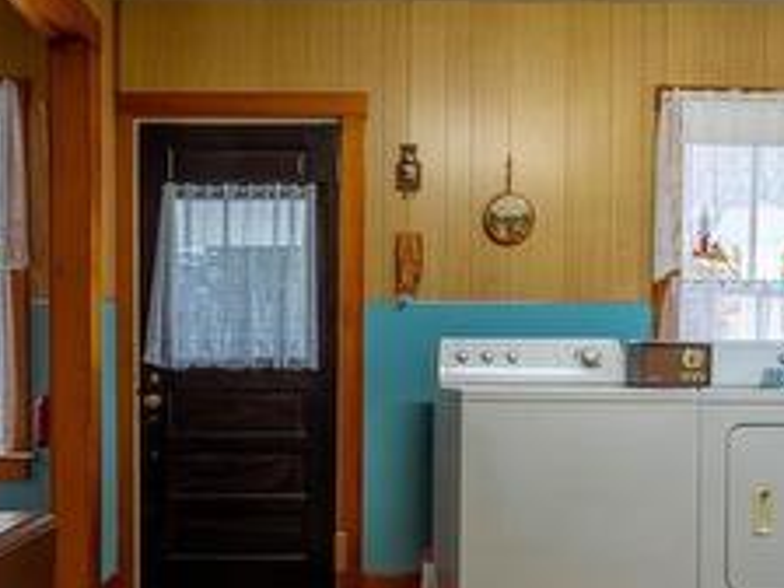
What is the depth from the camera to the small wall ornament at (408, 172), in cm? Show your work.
Opposite edges: (408, 142), (408, 197)
Actual size across the view ≈ 24.0 cm
Apparent size = 197 - 142 = 55 px
Focal length ≈ 950 px
Distance = focal length · actual size / apparent size = 950 · 24.0 / 55 = 414.5 cm
